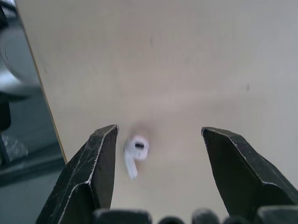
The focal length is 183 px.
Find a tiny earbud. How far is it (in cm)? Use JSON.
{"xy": [136, 149], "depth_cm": 12.1}
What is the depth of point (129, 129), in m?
0.12
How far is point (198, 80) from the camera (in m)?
0.12
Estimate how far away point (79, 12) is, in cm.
11.2
